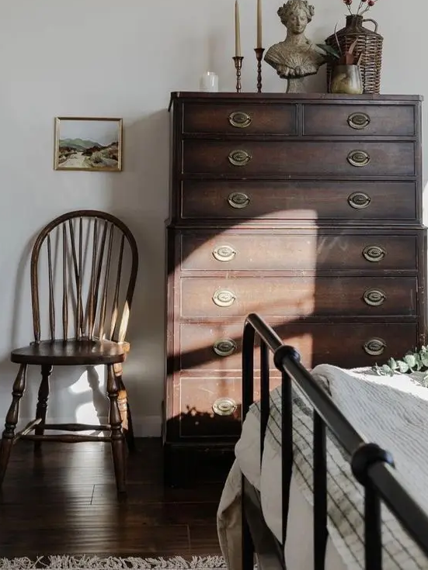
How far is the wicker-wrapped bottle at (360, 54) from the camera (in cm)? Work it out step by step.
Edge pixels: (362, 16), (362, 93)
Actual span ≈ 34.6 cm
Span in pixels = 93 - 16 = 77 px
Focal length ≈ 640 px
Depth = focal length · actual span / span in pixels = 640 · 34.6 / 77 = 287.6 cm
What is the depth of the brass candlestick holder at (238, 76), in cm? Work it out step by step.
Edge pixels: (238, 55), (238, 93)
Actual span ≈ 17.6 cm
Span in pixels = 93 - 55 = 38 px
Depth = focal length · actual span / span in pixels = 640 · 17.6 / 38 = 296.4 cm
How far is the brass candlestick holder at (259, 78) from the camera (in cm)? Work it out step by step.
Edge pixels: (259, 46), (259, 93)
Actual span ≈ 21.5 cm
Span in pixels = 93 - 46 = 47 px
Depth = focal length · actual span / span in pixels = 640 · 21.5 / 47 = 292.8 cm
